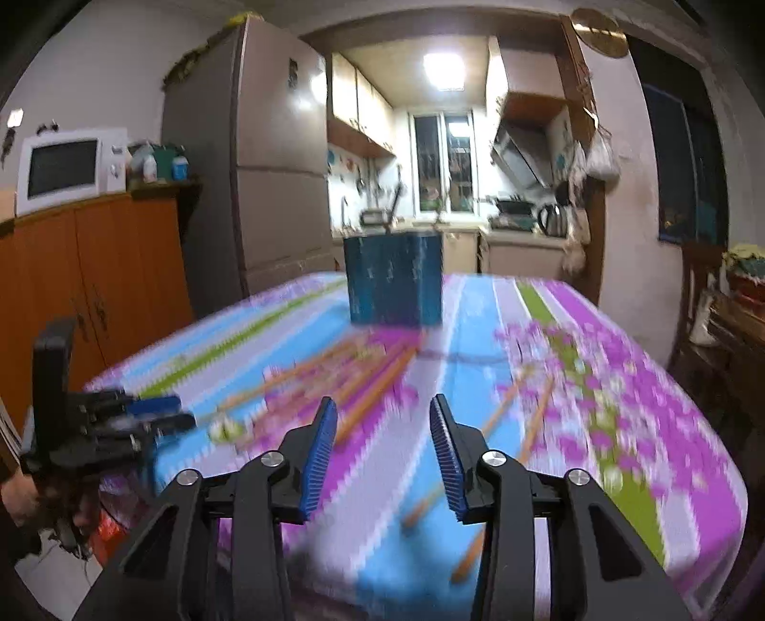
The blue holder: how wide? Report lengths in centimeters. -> That'd be about 14.0 cm.
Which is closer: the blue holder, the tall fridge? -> Going with the blue holder.
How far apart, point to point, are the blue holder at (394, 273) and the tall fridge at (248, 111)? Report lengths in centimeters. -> ~85.8 cm
